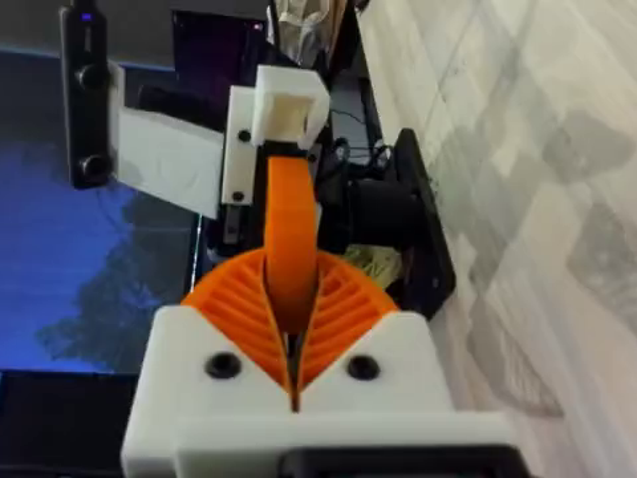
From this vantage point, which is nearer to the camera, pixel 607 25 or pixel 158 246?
pixel 607 25

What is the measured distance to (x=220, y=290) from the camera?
170 mm

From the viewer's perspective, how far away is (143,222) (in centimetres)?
271.7

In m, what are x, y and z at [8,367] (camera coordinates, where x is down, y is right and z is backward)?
(0.588, -1.419, -2.127)

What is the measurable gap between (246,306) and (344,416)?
6.3cm

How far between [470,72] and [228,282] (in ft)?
1.065

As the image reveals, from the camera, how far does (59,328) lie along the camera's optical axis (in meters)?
2.282

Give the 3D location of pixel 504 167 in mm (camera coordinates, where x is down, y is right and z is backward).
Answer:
(-50, 130, -350)

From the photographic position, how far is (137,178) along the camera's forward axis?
339 mm

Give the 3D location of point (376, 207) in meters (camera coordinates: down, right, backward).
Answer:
(-0.029, 0.052, -0.451)

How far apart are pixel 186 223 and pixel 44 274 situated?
2.589 feet

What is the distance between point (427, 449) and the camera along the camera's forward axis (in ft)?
0.350

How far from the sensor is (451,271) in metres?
0.409

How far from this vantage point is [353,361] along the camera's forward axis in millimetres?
144

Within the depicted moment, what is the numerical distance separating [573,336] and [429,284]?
16.3 cm

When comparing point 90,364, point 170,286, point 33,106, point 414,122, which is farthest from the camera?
point 33,106

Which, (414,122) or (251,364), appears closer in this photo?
(251,364)

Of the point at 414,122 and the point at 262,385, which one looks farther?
the point at 414,122

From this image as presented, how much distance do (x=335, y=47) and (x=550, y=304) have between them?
1.113 m

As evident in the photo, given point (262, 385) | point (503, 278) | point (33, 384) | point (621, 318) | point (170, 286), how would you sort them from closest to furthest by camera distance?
point (262, 385)
point (621, 318)
point (503, 278)
point (33, 384)
point (170, 286)

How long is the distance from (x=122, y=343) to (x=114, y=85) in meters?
2.257

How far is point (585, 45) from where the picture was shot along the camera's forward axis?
283mm

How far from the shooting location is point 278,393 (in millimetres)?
130
